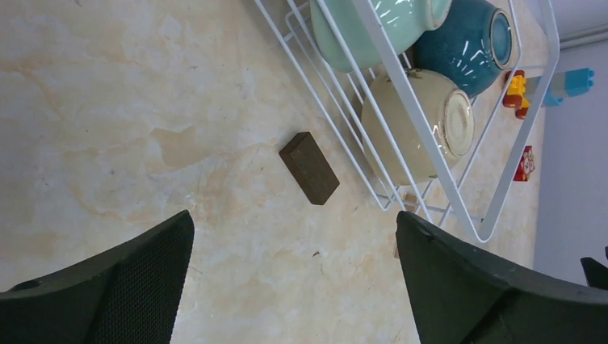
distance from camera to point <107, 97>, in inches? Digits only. 8.1
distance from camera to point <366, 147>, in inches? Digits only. 13.1
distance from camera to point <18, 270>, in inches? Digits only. 7.0
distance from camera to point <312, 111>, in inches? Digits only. 12.4
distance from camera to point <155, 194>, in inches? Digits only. 8.8
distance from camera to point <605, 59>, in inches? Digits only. 30.3
